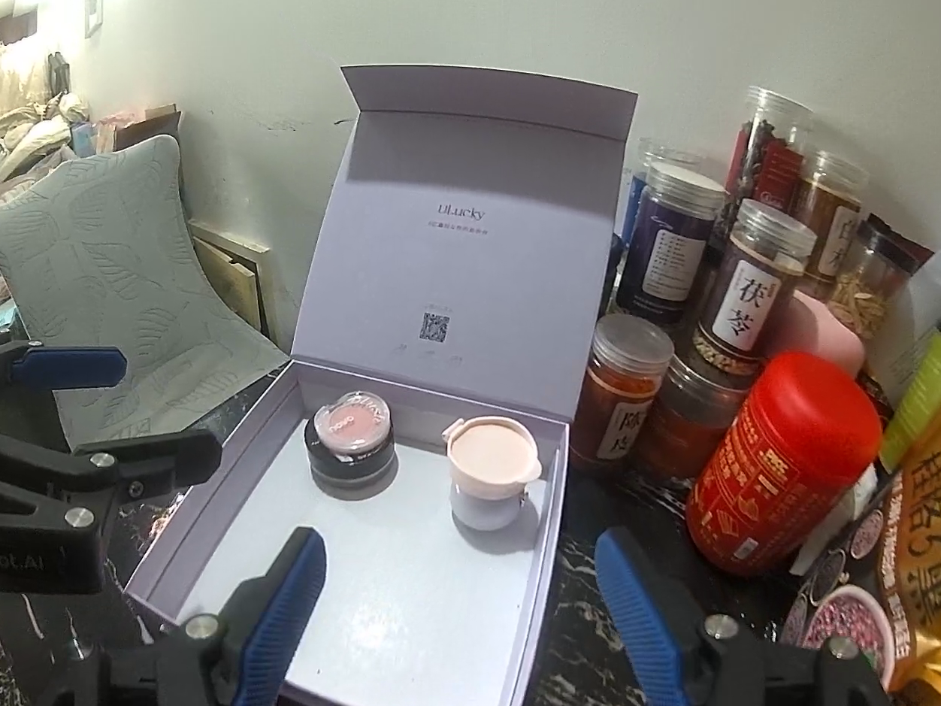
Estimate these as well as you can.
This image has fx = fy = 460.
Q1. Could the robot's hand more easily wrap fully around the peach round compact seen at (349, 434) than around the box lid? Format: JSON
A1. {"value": "yes"}

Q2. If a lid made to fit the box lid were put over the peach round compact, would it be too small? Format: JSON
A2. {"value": "no"}

